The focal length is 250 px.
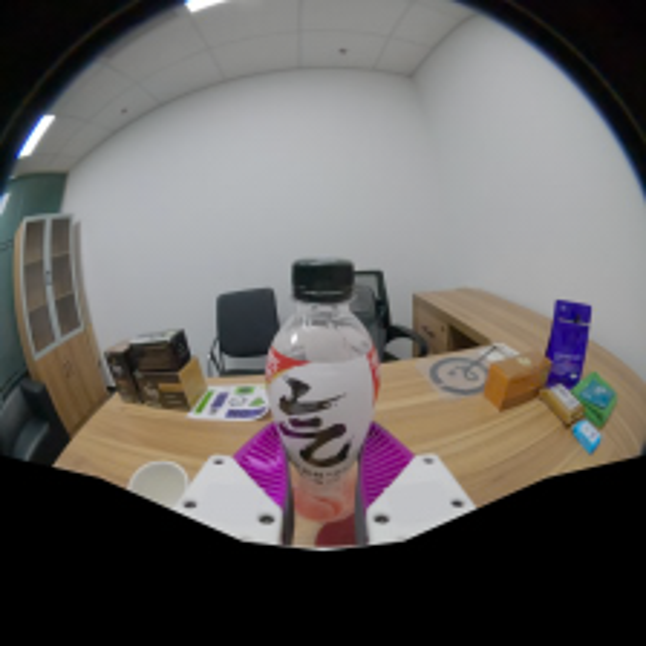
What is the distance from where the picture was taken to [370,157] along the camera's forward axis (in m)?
1.420

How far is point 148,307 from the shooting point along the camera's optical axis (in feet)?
5.286

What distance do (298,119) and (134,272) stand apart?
1.670m

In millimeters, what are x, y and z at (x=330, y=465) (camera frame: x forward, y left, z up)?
(110, -3, -70)

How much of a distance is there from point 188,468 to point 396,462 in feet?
1.257

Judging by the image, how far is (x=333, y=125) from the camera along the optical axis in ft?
4.393

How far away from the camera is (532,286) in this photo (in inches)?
34.41

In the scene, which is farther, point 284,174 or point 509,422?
point 284,174

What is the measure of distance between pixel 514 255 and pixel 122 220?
266.4 centimetres

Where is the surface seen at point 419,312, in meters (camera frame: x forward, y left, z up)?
(1.283, -0.514, 0.050)

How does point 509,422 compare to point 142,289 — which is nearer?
point 509,422

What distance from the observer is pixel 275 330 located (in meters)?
1.406

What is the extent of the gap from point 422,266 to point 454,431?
4.889 feet

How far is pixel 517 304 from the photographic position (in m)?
0.977

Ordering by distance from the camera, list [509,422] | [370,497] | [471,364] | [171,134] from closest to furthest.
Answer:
1. [370,497]
2. [509,422]
3. [471,364]
4. [171,134]

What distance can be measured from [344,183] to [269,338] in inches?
43.22

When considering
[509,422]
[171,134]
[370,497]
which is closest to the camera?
[370,497]

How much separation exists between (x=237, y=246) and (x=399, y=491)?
66.42 inches

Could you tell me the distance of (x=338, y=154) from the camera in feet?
4.619

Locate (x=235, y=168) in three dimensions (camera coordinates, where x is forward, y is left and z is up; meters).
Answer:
(1.392, 0.595, 1.033)

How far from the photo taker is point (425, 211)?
1.540 m

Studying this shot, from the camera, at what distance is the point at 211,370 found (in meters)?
1.559
